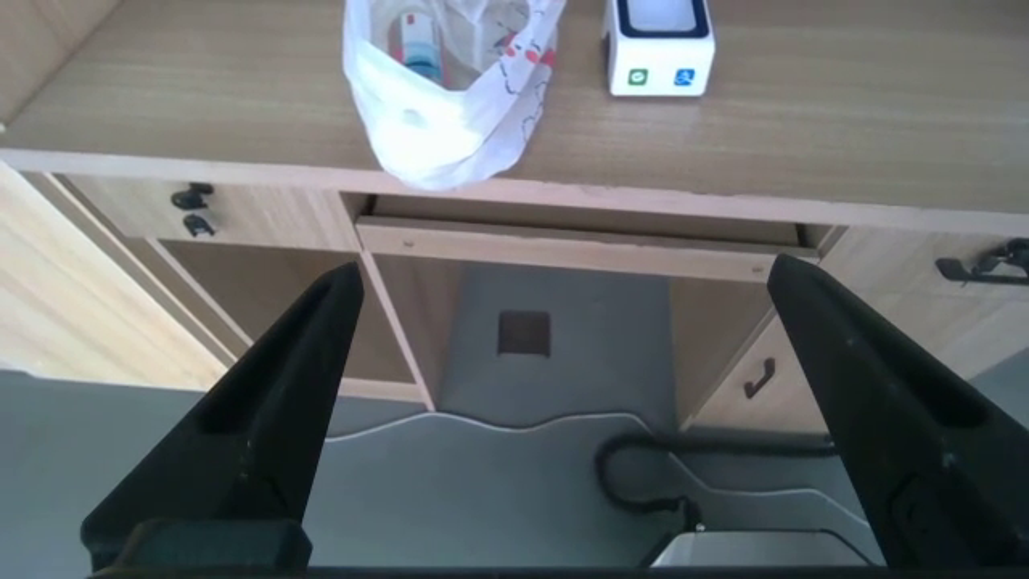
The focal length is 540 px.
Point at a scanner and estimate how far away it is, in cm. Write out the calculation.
Position in the image: (663, 42)
Edge pixels: (606, 49), (714, 49)
Size in pixels = 714 - 606 = 108 px
Real size ≈ 10.0 cm
Distance from the camera = focal length × real size / size in pixels = 540 × 10.0 / 108 = 50.0 cm
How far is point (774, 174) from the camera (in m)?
0.49
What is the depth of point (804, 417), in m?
0.93
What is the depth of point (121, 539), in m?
0.07
